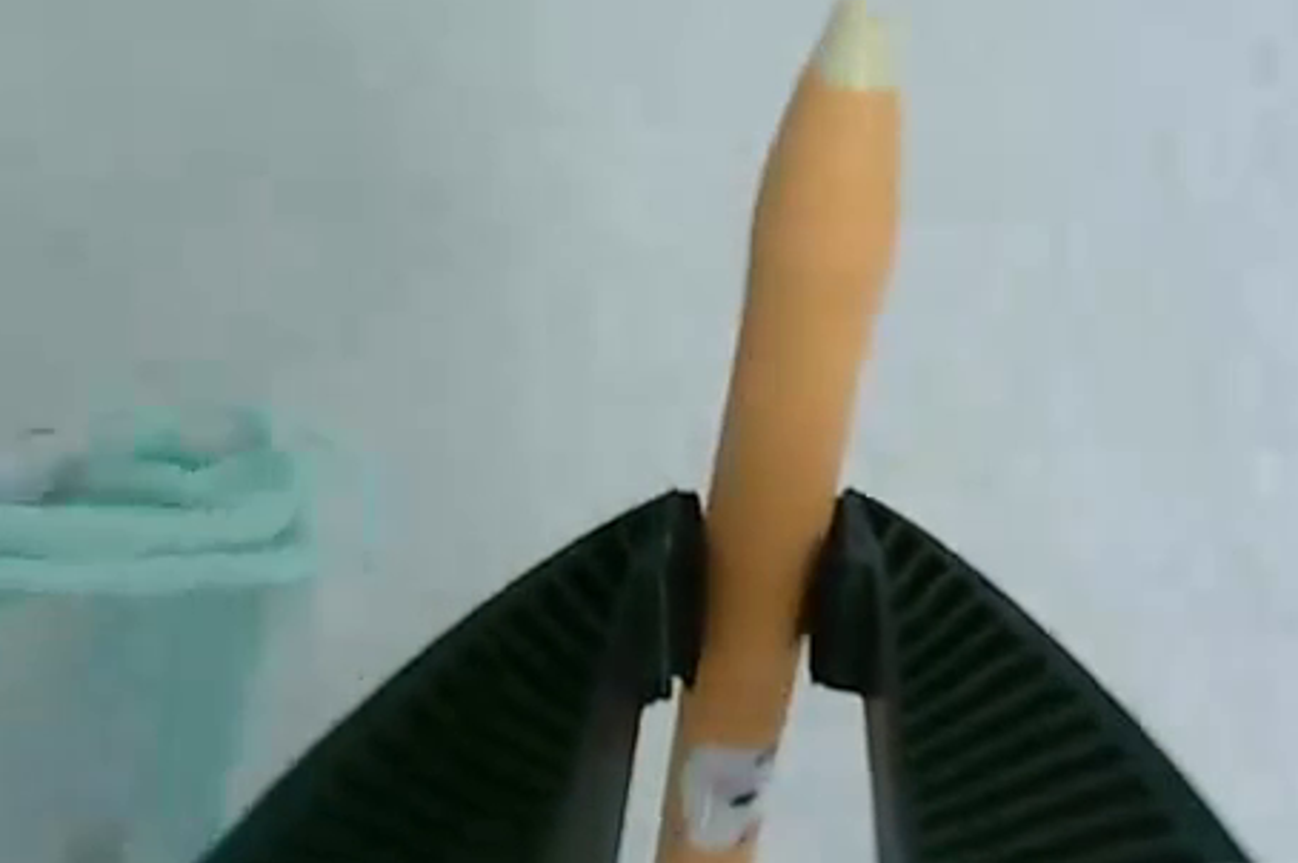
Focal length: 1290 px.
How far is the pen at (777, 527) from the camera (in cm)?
12.9
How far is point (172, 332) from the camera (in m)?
0.27
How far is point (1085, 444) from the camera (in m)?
0.24
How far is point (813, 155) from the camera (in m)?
0.12
